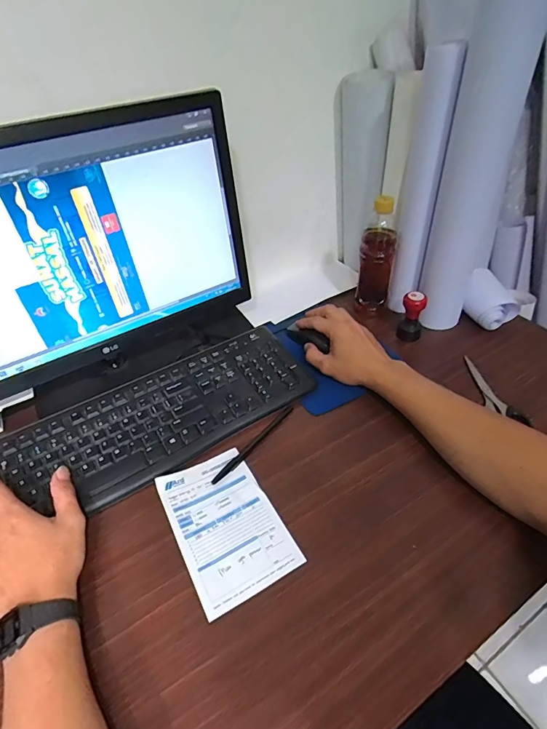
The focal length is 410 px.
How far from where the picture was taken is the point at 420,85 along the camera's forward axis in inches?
20.32

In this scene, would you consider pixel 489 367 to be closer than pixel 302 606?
No

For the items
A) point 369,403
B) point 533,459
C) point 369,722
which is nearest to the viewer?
point 369,722

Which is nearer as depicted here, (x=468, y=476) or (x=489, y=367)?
(x=468, y=476)

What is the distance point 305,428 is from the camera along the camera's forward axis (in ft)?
1.761

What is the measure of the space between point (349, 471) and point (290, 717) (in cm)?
23.1

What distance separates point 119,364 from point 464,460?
19.44 inches

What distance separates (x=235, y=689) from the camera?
334mm

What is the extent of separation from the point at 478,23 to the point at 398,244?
0.271 metres

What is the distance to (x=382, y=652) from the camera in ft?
1.137

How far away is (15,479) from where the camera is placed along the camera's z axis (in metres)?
0.468

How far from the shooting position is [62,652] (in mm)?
322

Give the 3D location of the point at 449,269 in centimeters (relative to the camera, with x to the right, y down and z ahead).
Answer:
(28.1, -15.2, 64.8)

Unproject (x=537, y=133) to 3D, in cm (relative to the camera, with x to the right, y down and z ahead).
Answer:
(46.8, -41.0, 72.0)

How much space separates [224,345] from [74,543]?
320 mm

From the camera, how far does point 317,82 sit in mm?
642

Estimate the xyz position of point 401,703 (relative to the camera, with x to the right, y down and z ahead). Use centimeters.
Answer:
(10.1, 26.8, 32.0)

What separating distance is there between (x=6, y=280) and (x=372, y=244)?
48.5cm

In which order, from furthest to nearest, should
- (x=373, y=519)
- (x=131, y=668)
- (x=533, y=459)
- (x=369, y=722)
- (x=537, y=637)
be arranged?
(x=537, y=637)
(x=373, y=519)
(x=533, y=459)
(x=131, y=668)
(x=369, y=722)

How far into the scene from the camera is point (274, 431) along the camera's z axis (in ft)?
1.743

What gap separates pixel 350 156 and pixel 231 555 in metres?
0.630

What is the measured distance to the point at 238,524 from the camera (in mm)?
437

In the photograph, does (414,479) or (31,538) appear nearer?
(31,538)
